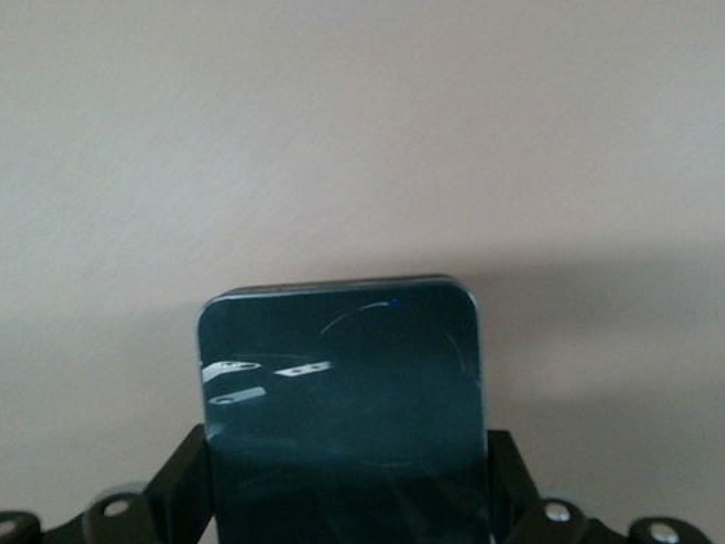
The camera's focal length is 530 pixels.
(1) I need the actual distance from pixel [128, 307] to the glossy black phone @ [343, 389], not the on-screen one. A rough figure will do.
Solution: 4 in
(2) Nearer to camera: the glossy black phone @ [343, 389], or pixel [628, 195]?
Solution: the glossy black phone @ [343, 389]
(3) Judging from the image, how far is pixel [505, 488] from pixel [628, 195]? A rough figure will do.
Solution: 5 in
